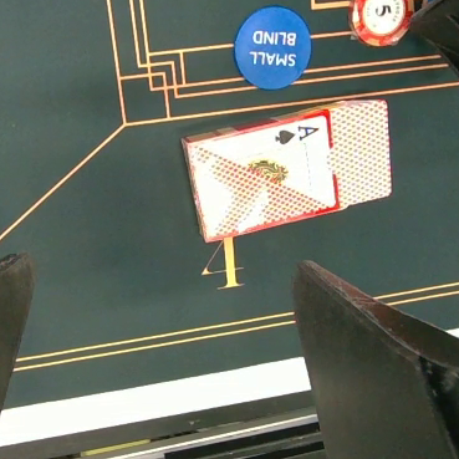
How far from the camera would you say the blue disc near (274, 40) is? Roughly 29.8 centimeters from the viewpoint.
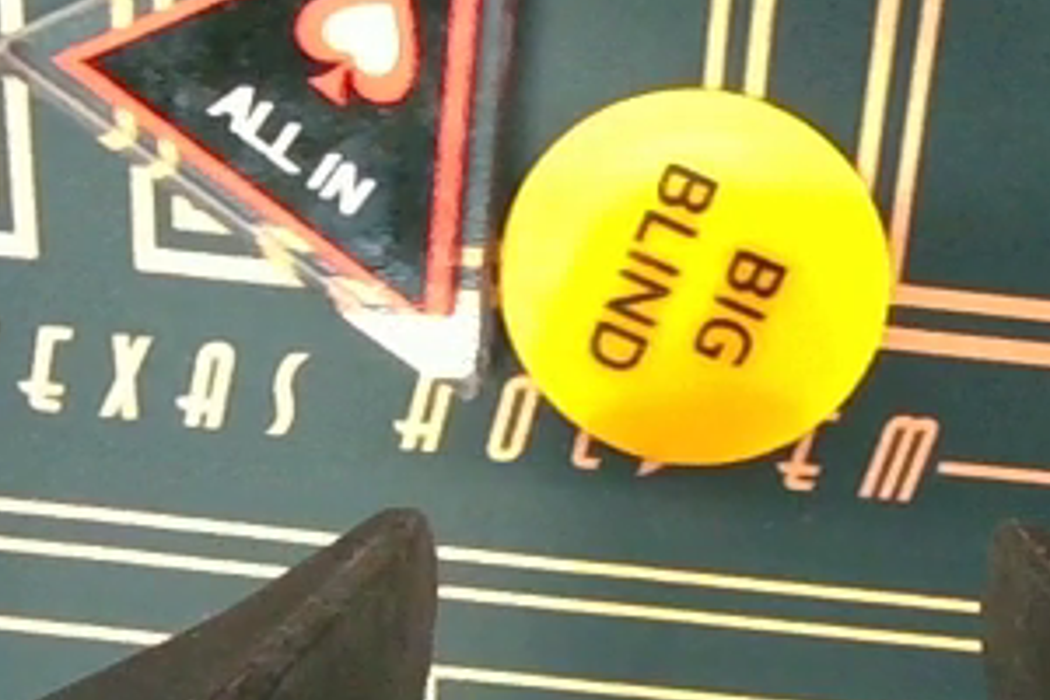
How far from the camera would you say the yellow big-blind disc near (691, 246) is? Roughly 17.1 centimeters from the viewpoint.
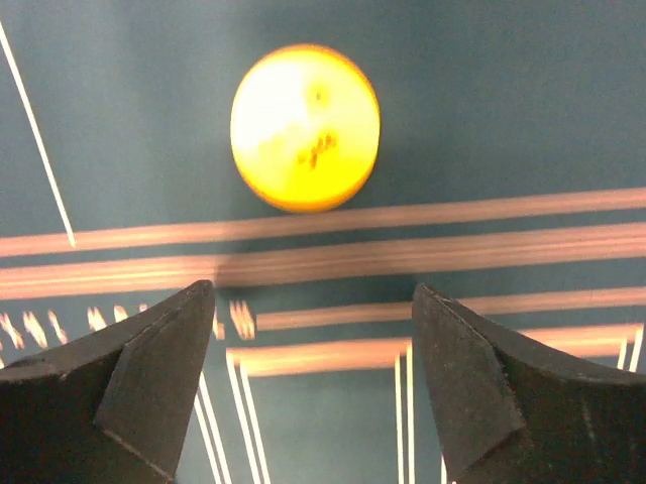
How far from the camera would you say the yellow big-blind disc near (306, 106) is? Roughly 12.3 centimeters from the viewpoint.
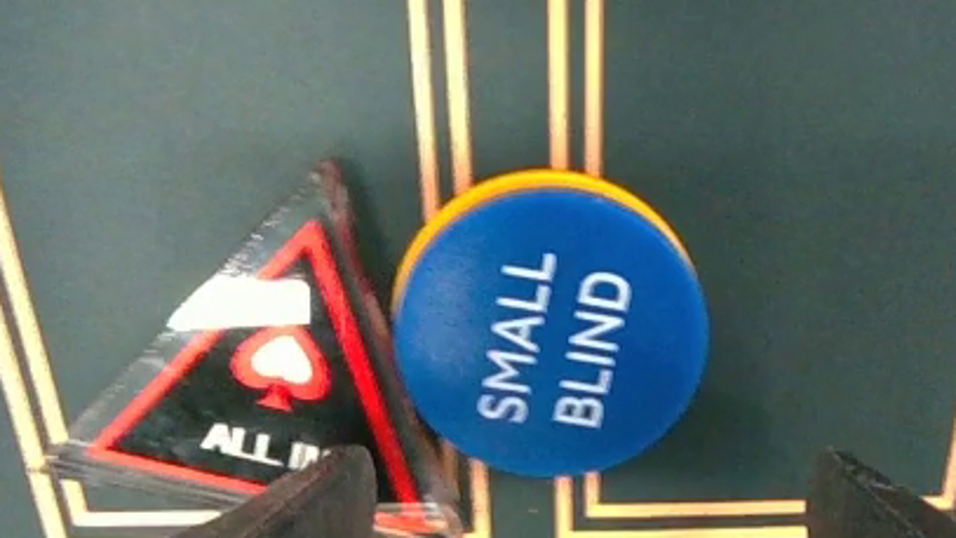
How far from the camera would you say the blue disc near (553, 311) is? Roughly 14.3 centimeters from the viewpoint.
